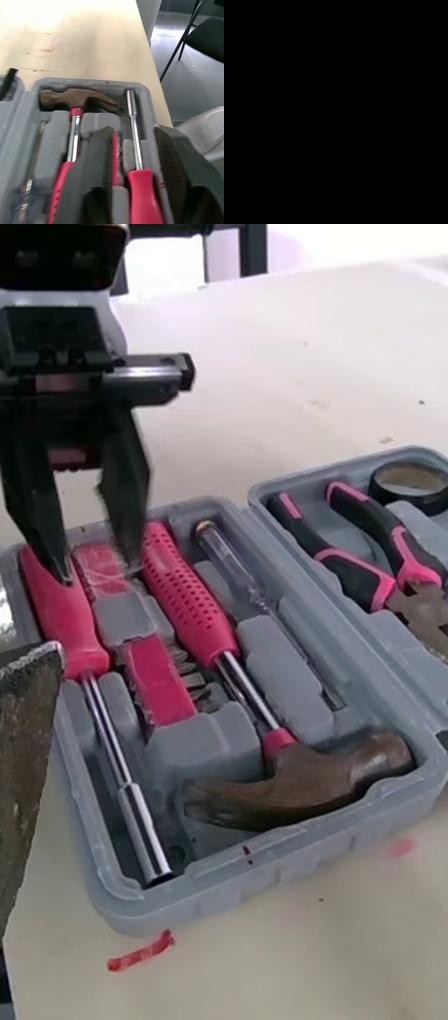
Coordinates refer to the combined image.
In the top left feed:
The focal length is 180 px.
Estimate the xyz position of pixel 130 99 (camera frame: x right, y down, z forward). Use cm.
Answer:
(1.9, -1.2, 18.6)

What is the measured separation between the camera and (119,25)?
0.315 metres

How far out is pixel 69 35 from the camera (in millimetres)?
284

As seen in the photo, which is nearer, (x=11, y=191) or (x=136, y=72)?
(x=11, y=191)

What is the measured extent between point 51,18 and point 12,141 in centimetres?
24.8

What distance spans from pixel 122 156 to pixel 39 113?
0.284ft

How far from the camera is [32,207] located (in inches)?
4.88

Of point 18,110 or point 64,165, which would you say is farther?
point 18,110

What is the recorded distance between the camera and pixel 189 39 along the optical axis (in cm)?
92.1

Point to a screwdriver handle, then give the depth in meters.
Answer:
(143, 196), 0.127 meters

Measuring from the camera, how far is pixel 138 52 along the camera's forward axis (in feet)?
0.891

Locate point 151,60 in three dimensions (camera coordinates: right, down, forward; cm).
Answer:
(5.6, -7.3, 26.2)

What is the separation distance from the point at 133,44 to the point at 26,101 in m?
0.183

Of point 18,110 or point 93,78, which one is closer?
point 18,110

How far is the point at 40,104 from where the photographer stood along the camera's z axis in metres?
0.178

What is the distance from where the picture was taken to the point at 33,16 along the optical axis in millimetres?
312

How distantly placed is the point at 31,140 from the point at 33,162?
20 millimetres

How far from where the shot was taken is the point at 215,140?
0.277 metres
